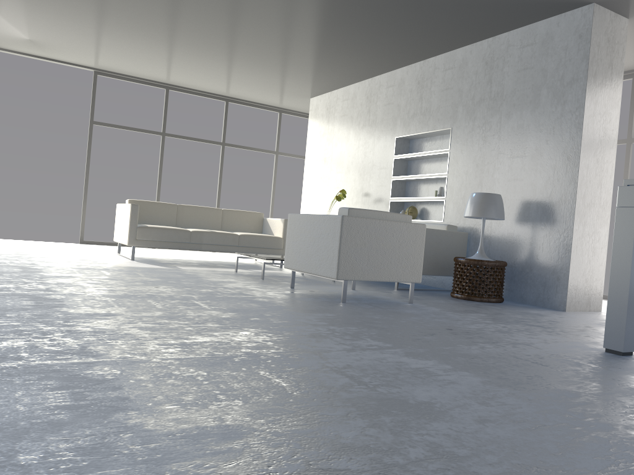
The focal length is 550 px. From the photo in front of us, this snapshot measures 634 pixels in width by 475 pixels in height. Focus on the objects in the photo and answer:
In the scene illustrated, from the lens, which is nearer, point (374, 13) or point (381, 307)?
point (381, 307)

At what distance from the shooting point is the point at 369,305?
374 centimetres

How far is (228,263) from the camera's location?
6490 mm

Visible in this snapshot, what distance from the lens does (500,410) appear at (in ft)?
5.15

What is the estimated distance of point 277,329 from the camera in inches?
99.3

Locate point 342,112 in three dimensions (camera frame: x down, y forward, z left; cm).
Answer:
(-173, 760, -35)

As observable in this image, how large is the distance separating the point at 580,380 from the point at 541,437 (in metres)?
0.79

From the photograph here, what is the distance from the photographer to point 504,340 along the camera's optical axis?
9.13 feet

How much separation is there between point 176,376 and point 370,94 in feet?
19.5

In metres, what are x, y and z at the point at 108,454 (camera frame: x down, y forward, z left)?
(0.42, 1.06, 0.40)

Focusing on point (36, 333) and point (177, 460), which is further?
point (36, 333)

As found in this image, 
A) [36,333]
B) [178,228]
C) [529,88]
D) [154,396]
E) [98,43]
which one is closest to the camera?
[154,396]

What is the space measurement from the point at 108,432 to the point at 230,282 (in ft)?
10.7

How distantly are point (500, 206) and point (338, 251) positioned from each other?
1768mm

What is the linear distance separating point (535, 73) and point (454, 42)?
3.35ft

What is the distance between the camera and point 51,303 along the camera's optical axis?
8.82ft

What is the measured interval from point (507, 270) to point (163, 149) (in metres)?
5.53

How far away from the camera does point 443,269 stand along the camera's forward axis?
5229mm

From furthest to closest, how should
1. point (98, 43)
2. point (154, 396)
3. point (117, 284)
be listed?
1. point (98, 43)
2. point (117, 284)
3. point (154, 396)

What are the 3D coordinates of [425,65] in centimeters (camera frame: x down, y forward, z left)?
(-193, 615, -121)

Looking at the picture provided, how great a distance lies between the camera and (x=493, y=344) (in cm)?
265

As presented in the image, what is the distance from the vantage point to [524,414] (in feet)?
5.10

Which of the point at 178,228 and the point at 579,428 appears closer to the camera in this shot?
the point at 579,428
